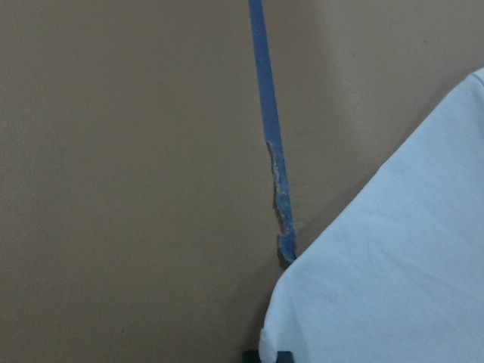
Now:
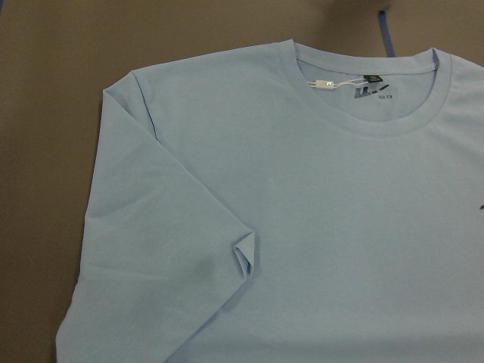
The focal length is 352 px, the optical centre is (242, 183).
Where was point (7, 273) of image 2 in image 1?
out of view
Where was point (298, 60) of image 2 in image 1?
out of view
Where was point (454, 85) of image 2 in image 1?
out of view
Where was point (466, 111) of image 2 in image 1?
out of view
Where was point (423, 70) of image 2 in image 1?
out of view
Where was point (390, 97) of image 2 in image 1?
out of view
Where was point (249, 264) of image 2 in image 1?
out of view
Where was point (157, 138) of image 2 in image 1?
out of view
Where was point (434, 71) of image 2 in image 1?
out of view
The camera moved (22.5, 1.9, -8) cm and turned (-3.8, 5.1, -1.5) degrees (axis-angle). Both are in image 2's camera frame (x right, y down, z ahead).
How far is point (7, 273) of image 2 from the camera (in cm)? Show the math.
Match in image 1: out of view, so can't triangulate
Depth by eye ~ 24.8 cm
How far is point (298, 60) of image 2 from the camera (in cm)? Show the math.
Match in image 1: out of view, so can't triangulate
Depth by eye ~ 36.1 cm
